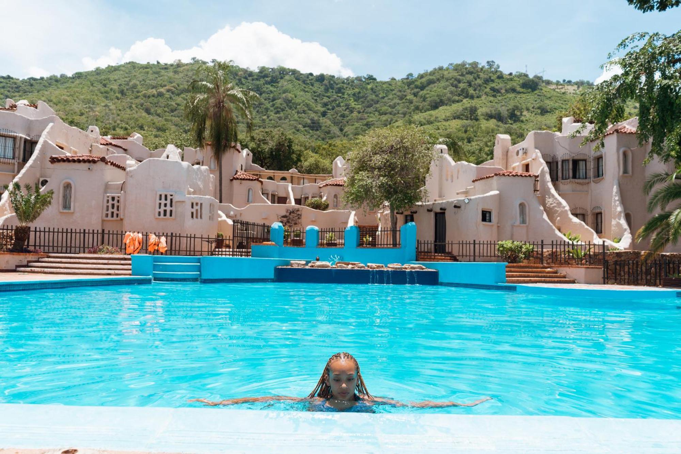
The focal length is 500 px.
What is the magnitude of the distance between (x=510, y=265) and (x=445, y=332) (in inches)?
509

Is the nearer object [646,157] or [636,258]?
[636,258]

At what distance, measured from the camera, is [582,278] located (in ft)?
64.1

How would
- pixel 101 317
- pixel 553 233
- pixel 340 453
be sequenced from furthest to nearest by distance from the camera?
pixel 553 233, pixel 101 317, pixel 340 453

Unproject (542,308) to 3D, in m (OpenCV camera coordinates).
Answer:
(5.31, 2.15, 13.05)

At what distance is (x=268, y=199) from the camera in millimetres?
41594

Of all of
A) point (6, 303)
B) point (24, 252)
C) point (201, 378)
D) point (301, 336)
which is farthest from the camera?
point (24, 252)

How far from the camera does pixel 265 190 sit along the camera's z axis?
4147 centimetres

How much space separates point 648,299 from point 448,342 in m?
9.92

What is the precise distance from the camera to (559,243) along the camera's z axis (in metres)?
25.6

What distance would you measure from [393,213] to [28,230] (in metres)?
18.7

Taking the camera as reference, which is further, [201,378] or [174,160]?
[174,160]

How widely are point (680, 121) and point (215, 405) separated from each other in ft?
58.8

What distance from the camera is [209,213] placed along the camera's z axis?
27.6m

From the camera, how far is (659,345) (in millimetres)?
8094

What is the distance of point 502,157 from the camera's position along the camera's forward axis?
34.8 metres

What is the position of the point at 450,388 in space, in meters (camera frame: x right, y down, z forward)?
(1.22, 1.80, 5.52)

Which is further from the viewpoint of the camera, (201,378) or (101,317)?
(101,317)

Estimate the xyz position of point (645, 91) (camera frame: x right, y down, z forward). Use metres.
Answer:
(10.53, -4.68, 17.11)

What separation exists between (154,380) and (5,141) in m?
31.2

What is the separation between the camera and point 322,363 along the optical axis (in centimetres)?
651

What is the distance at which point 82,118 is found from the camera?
58.6 meters

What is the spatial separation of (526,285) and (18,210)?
19279 mm
